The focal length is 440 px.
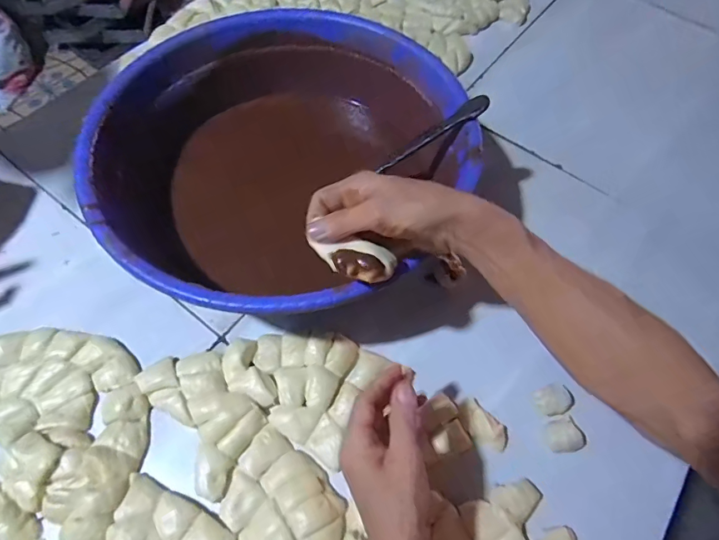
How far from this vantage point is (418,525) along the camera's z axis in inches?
12.82

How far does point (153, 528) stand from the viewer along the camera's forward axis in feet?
1.40

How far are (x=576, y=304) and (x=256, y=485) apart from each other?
34.7cm

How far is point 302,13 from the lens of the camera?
0.58 metres

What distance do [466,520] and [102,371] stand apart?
1.361 ft

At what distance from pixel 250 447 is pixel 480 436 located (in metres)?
0.24

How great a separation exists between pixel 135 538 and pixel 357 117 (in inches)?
22.06

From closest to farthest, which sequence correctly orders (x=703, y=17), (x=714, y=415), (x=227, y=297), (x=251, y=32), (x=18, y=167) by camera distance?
(x=714, y=415), (x=227, y=297), (x=251, y=32), (x=18, y=167), (x=703, y=17)

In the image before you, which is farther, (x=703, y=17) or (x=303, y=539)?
(x=703, y=17)

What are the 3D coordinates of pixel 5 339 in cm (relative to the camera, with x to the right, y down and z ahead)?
(-39.6, 7.8, 51.7)

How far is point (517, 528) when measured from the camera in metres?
0.42

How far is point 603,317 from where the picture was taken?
0.32 meters

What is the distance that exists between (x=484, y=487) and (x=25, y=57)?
247.0 cm

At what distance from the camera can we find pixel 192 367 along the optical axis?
19.79 inches

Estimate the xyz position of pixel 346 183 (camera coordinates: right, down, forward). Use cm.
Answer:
(-1.0, -7.1, 36.4)

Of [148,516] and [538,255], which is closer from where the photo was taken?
[538,255]

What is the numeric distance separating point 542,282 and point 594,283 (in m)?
0.04

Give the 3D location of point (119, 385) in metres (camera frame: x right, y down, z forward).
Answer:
(-0.262, 0.127, 0.499)

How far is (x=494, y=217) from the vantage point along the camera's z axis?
336mm

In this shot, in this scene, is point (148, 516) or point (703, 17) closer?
point (148, 516)

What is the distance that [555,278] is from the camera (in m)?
0.33

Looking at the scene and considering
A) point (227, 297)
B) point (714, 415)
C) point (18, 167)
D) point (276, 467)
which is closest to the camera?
point (714, 415)

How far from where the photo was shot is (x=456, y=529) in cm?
42.0
